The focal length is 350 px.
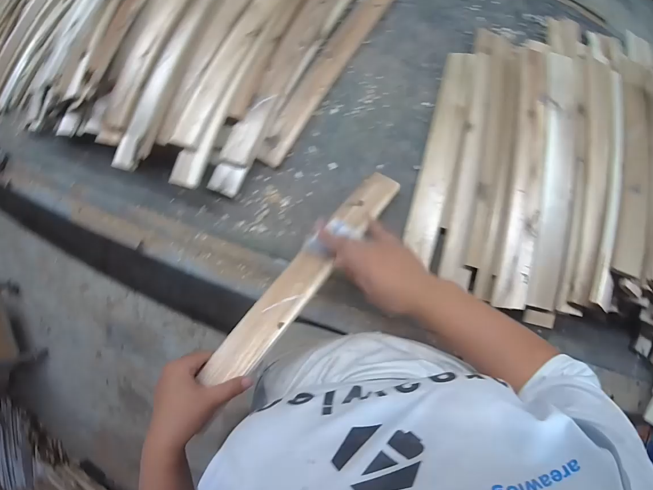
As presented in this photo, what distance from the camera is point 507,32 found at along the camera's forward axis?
23.41 inches

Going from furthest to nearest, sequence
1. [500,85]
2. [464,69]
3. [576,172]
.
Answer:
[464,69], [500,85], [576,172]

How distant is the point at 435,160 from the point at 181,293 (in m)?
1.120

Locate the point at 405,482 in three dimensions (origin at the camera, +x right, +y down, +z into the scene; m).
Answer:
(0.045, 0.141, 0.170)

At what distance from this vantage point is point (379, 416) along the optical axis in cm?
22.9

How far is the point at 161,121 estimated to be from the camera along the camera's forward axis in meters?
0.491

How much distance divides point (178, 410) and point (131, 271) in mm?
1286

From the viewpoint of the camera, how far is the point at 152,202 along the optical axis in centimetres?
59.2

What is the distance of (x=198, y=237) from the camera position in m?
0.581

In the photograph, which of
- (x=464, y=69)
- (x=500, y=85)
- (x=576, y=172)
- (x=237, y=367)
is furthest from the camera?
(x=464, y=69)

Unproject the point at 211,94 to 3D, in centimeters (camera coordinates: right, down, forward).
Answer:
(-18.5, -24.1, 50.4)

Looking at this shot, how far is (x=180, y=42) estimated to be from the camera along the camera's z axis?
18.65 inches

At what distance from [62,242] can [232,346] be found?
159.1cm

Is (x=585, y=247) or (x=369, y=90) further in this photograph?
(x=369, y=90)

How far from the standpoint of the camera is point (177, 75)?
49.1 cm

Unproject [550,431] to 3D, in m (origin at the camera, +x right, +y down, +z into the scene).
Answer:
(0.150, 0.124, 0.176)

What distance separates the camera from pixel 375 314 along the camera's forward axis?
55.3cm

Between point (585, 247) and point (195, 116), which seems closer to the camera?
point (585, 247)

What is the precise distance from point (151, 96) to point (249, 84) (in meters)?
0.164

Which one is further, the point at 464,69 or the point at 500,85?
the point at 464,69

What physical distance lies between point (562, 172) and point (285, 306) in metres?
0.462

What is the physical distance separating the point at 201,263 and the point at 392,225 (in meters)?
0.329

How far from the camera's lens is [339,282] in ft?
1.866
